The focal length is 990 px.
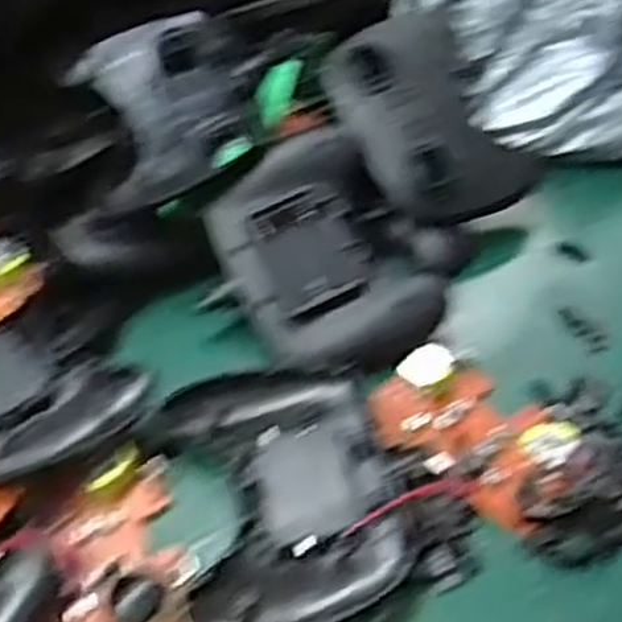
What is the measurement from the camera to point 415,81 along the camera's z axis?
524 millimetres

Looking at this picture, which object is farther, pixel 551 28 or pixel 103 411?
pixel 551 28

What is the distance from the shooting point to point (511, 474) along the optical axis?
16.56 inches

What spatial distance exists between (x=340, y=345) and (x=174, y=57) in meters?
0.19

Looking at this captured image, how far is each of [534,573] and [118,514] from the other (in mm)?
169

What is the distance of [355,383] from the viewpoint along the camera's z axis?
44.7cm

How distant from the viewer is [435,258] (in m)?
0.52

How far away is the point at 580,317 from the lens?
1.586 ft

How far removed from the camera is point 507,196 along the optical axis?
0.53 meters

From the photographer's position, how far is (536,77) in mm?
554

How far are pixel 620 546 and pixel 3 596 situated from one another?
24.1 cm

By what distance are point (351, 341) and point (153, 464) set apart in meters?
0.10

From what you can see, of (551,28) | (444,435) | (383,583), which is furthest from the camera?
(551,28)

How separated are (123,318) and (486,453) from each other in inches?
7.38

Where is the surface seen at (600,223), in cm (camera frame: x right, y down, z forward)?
(15.7, -4.7, 52.7)

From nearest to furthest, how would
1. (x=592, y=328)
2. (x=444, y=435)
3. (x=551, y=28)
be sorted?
(x=444, y=435) → (x=592, y=328) → (x=551, y=28)

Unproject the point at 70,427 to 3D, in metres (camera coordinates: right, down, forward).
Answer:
(-0.102, 0.049, 0.435)

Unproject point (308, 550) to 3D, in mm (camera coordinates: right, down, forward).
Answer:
(0, 92, 395)

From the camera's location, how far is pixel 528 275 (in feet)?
1.67

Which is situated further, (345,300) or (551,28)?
(551,28)

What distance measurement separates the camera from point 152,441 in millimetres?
434

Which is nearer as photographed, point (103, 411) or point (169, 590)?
point (169, 590)

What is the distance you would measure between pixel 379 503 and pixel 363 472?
17 mm
